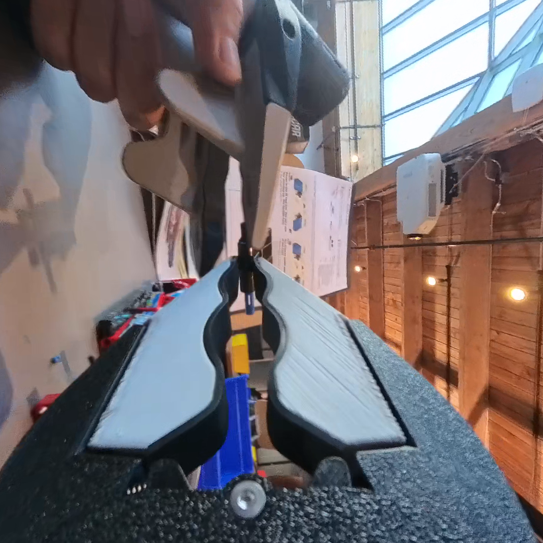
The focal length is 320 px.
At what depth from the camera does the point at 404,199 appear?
3.515 m

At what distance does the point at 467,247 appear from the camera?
3.654m

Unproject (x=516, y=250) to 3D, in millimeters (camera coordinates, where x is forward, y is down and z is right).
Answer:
(3303, -182, 2328)

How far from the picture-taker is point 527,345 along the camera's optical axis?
3.185 metres

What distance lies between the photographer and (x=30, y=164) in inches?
5.78

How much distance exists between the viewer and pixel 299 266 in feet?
2.376

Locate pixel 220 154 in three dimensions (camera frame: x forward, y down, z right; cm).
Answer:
(19.1, -6.8, -3.1)

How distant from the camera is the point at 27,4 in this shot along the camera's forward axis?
138 mm

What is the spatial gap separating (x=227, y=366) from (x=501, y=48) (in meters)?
6.555

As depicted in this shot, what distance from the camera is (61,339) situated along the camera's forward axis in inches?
6.16

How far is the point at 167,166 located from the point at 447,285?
4.743m

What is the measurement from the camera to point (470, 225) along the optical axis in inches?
142.03

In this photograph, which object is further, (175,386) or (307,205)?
(307,205)

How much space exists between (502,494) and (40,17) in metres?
0.217

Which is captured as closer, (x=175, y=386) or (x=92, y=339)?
(x=175, y=386)

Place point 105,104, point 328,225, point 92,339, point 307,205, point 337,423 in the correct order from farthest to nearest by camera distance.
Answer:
point 328,225
point 307,205
point 105,104
point 92,339
point 337,423

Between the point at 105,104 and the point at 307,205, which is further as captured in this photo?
the point at 307,205

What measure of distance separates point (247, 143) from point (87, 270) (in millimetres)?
129

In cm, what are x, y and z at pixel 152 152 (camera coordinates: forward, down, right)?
(17.3, -6.3, -6.5)

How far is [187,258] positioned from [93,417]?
586mm

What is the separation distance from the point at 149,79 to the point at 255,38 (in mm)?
53

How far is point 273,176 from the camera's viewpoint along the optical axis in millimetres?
143

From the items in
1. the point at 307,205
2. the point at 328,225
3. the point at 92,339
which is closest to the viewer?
the point at 92,339
